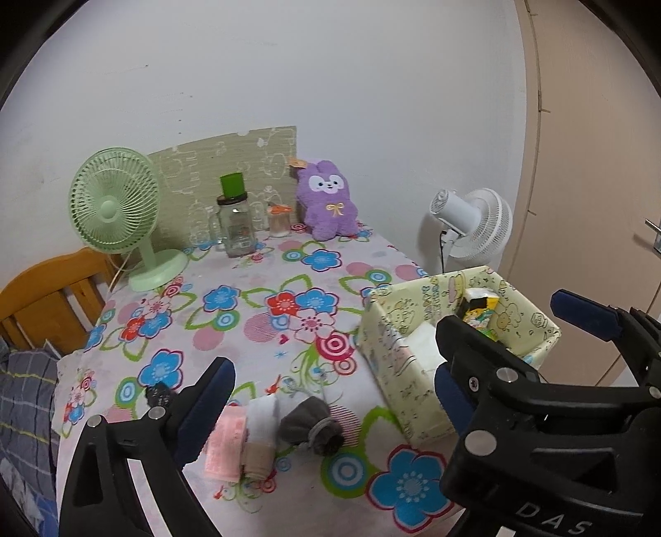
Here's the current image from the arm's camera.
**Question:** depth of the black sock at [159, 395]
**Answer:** 0.230 m

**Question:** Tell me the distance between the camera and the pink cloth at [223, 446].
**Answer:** 0.210 m

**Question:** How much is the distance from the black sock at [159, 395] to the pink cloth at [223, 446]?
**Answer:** 0.101 m

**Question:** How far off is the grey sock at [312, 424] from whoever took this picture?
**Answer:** 0.215 m

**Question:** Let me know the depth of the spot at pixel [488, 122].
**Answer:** 0.728 m

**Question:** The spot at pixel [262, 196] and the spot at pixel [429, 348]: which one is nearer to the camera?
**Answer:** the spot at pixel [429, 348]

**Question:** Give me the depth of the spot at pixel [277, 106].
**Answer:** 0.518 m

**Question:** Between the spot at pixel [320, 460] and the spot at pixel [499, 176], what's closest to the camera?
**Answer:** the spot at pixel [320, 460]

